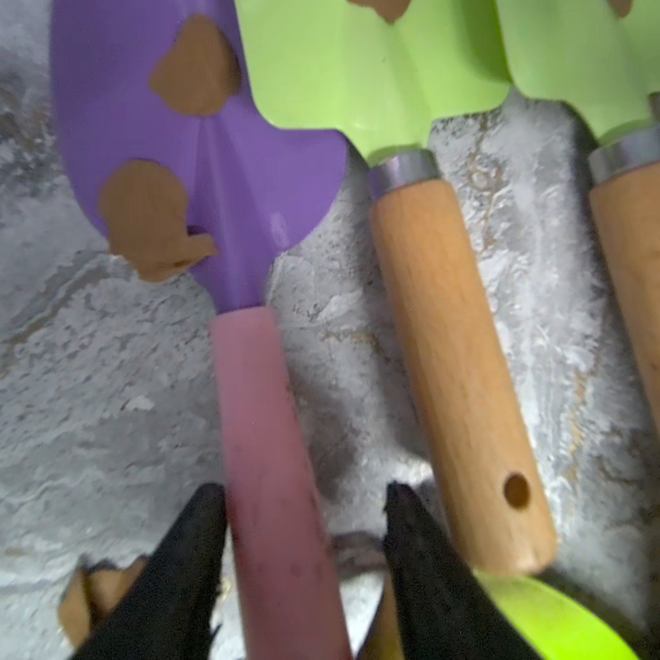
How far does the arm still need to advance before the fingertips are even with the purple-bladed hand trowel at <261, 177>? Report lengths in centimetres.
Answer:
4.5
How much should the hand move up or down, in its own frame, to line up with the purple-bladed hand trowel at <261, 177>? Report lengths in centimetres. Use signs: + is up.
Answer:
6.4
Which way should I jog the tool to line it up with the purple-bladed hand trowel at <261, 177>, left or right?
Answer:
left
